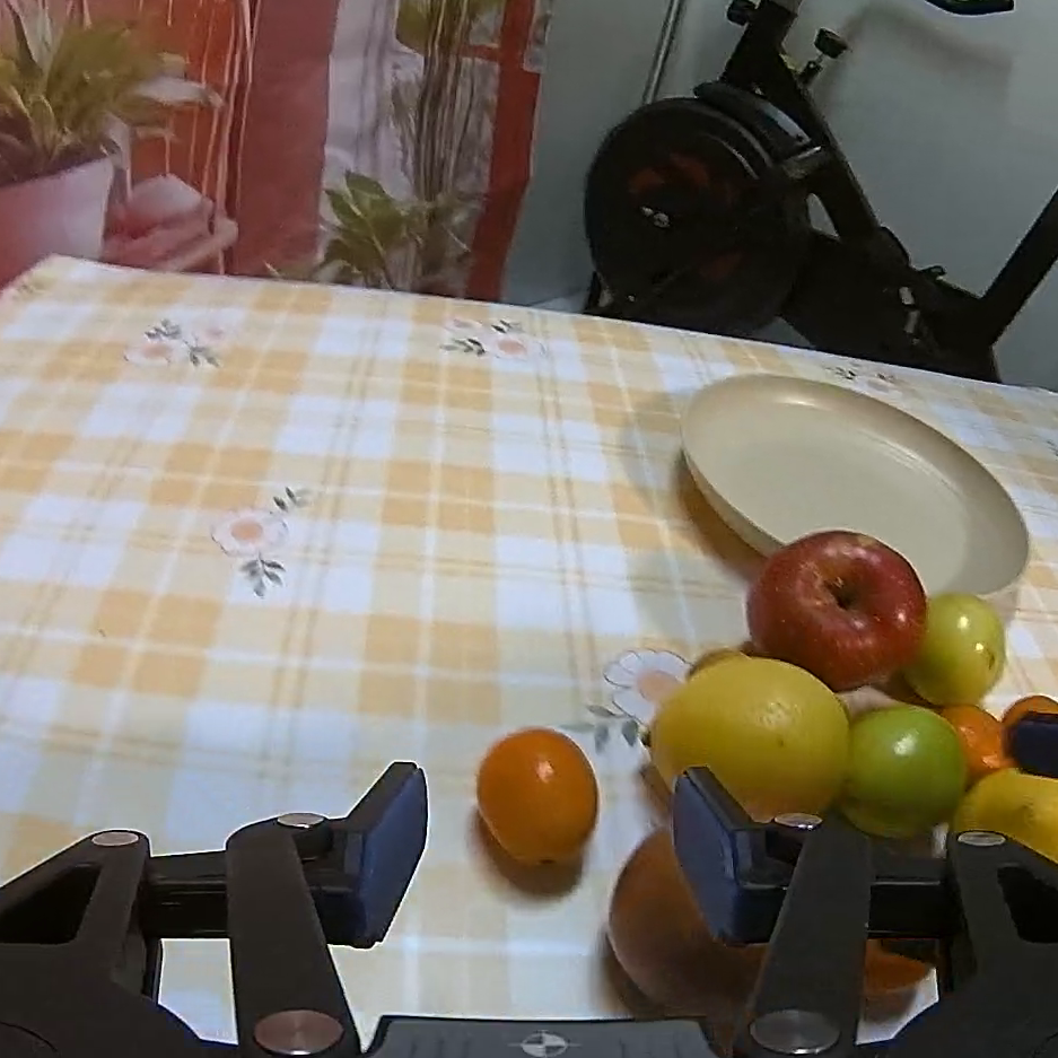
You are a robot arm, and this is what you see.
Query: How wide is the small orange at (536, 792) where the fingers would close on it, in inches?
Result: About 1.4 inches.
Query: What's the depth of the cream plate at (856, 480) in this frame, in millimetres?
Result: Roughly 443 millimetres.
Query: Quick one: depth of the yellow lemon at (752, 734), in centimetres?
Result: The depth is 23.6 centimetres.
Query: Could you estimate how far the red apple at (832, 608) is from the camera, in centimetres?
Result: Around 28.9 centimetres.
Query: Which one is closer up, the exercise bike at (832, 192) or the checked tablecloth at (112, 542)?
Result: The nearer one is the checked tablecloth.
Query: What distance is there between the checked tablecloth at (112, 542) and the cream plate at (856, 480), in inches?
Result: Just about 14.8 inches.
